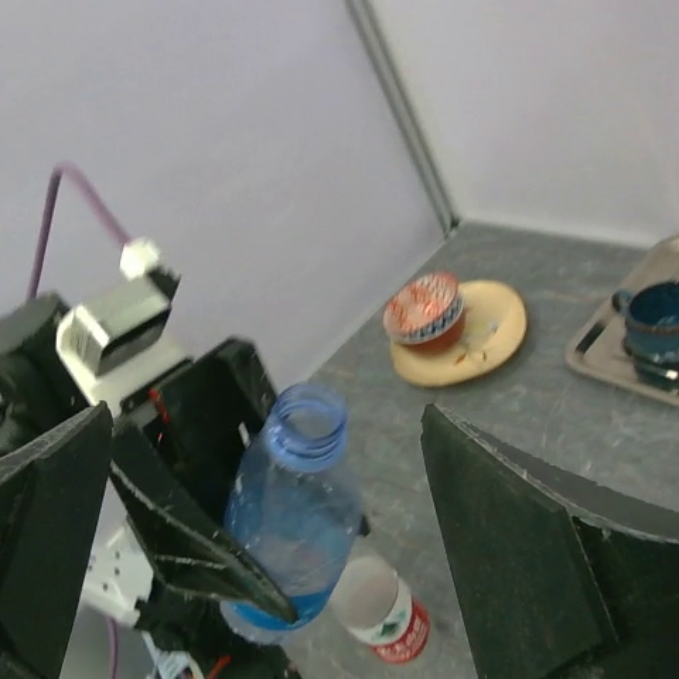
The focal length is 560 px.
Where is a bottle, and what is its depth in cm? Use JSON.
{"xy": [294, 505], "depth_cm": 23.6}
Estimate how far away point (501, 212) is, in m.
0.955
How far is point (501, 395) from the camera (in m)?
0.705
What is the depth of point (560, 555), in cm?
7.8
